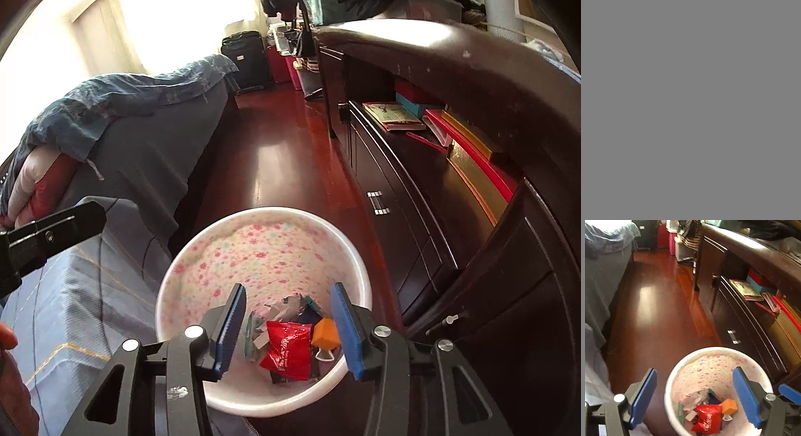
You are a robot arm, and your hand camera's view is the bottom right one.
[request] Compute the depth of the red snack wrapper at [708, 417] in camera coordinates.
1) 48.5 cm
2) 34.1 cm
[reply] 2
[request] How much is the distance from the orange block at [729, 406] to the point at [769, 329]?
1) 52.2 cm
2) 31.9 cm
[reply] 2
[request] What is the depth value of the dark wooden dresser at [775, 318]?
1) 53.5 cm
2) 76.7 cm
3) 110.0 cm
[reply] 1
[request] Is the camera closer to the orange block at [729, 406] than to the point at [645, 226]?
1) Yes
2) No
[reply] 1
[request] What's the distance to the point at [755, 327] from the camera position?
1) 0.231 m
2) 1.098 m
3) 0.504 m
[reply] 3
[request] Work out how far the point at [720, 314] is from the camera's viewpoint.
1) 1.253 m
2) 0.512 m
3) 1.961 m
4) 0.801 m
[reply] 4
